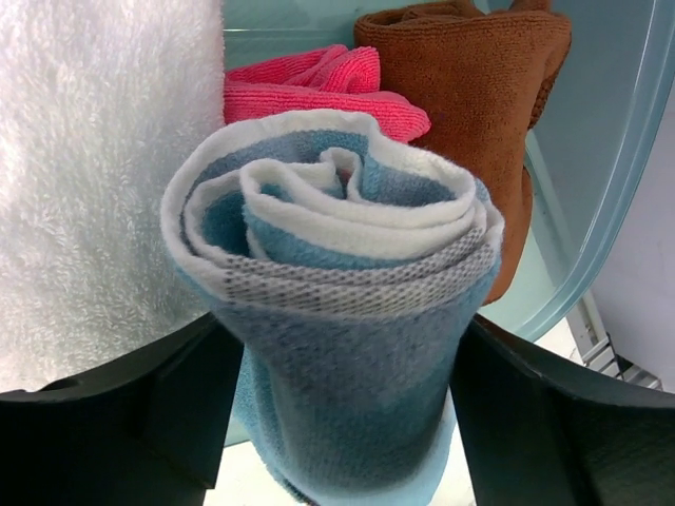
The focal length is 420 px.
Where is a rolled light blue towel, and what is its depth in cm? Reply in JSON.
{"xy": [338, 296], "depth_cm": 6.9}
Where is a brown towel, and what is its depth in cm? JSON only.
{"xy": [475, 74], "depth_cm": 16.3}
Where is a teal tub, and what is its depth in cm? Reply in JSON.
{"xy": [606, 158], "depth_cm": 21.1}
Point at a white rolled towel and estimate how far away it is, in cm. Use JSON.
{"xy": [95, 158], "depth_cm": 10.7}
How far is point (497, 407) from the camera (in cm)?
9.2
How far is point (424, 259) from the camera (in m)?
0.07
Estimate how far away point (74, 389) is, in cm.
6.9
